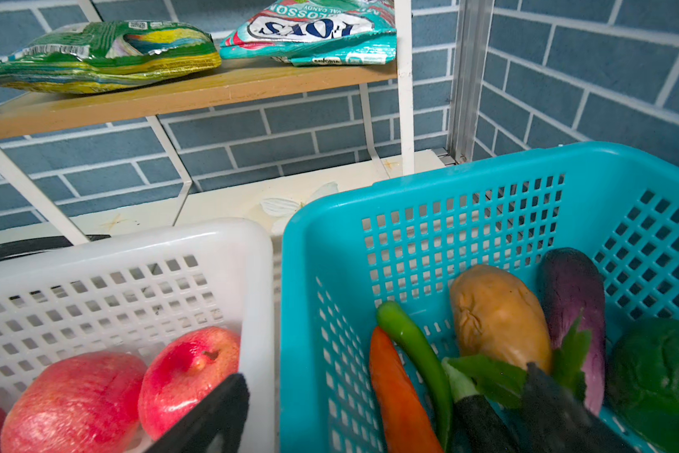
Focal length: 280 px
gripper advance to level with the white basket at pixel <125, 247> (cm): 8.5
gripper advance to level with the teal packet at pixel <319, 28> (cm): 19.0
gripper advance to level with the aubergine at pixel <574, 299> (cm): 8.6
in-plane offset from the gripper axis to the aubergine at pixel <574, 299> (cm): 13.5 to the right; 4.2 down
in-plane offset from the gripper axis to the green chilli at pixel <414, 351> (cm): 2.7 to the right; 7.8 down
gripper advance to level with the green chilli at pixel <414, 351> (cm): 7.7
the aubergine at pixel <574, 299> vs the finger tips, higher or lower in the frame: higher
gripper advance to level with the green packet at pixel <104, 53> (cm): 15.3
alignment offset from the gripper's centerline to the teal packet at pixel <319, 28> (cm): 4.2 to the left; 11.6 up
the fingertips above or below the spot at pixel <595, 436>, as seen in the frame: above
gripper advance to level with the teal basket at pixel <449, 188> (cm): 13.1
